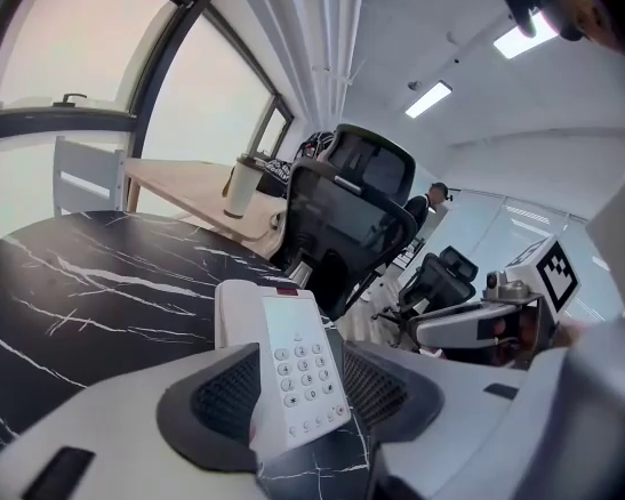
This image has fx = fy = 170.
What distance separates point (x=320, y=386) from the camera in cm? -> About 18.4 cm.
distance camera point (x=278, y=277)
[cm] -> About 40.9 cm.
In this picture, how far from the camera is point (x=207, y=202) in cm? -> About 50.4 cm.
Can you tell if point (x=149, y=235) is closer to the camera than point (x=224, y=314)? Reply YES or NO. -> NO.
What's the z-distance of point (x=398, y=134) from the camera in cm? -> About 321.4 cm.
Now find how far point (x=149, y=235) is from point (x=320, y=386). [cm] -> About 43.9 cm.
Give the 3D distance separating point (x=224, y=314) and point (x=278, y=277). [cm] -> About 24.8 cm.
